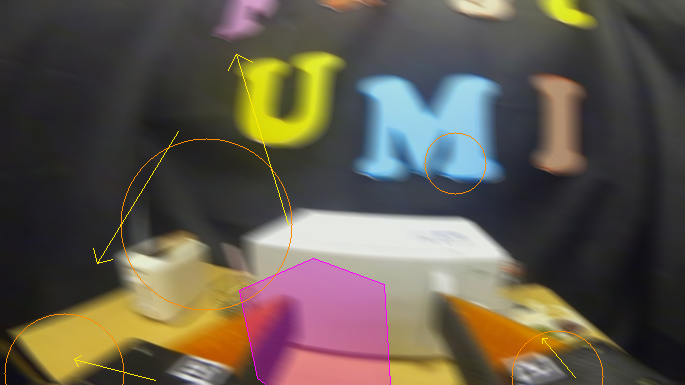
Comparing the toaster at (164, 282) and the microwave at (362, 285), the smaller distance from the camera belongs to the microwave.
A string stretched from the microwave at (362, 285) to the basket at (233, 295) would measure thirty-two centimetres.
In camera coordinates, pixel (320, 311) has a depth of forty-four centimetres.
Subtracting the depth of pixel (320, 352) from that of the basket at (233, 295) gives twelve centimetres.
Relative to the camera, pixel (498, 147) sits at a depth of sixty-six centimetres.
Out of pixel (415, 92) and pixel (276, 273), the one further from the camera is pixel (415, 92).
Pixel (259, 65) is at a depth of eighty-four centimetres.
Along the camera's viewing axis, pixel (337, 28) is seventy-eight centimetres out.
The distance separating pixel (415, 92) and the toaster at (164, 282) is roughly seventy-nine centimetres.
